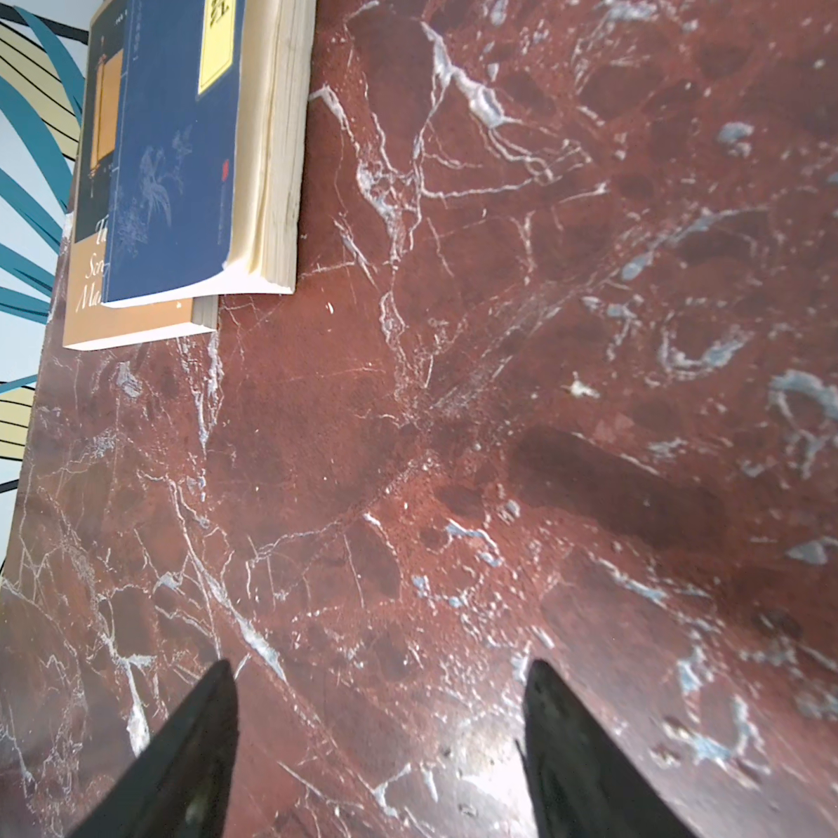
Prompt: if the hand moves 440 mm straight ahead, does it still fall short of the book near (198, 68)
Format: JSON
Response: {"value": false}

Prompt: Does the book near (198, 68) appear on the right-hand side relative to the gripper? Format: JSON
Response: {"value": false}

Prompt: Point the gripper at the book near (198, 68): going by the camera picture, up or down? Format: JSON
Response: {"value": "up"}

